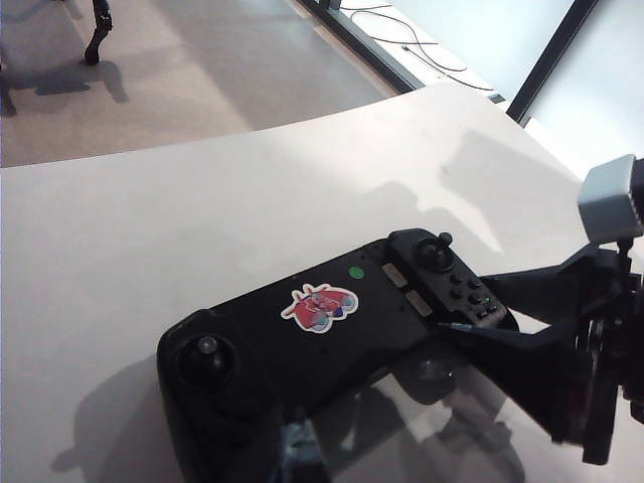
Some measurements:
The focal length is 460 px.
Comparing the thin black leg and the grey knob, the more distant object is the thin black leg.
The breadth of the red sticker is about 0.038 m.
